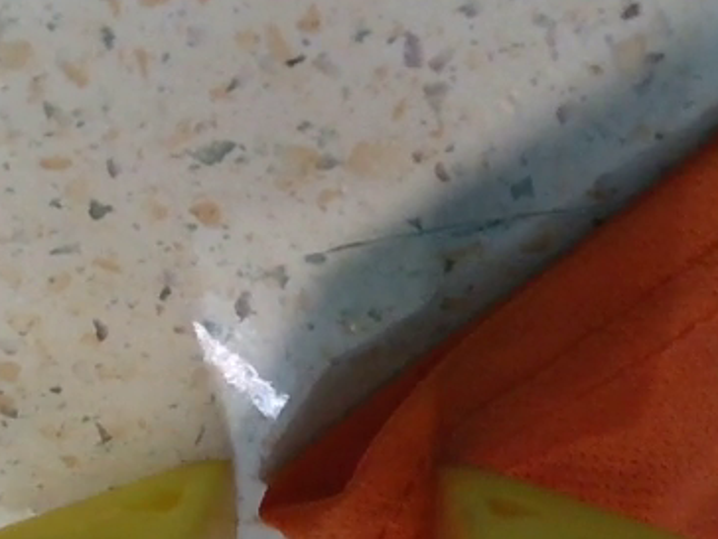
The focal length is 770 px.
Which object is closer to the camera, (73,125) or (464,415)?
(73,125)

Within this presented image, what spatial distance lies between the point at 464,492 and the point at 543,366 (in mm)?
18

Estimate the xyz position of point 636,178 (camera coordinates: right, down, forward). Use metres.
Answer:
(0.030, -0.010, 0.083)

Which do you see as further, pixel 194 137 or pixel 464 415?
pixel 464 415

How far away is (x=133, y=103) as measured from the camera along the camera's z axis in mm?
68

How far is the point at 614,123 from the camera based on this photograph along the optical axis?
7.9 centimetres

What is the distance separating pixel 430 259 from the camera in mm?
83

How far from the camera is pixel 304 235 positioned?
0.078m

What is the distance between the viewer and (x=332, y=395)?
0.296 feet

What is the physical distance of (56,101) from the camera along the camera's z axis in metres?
0.066

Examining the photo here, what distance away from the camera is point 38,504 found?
0.090 m

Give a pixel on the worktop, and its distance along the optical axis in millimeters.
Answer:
(85, 46), 64 millimeters

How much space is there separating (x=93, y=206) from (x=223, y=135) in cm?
1.4

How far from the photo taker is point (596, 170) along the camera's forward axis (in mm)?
82

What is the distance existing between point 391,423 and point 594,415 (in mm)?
25

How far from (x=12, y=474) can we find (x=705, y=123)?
0.085 metres

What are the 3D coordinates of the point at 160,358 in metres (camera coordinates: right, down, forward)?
(-0.021, 0.009, 0.082)
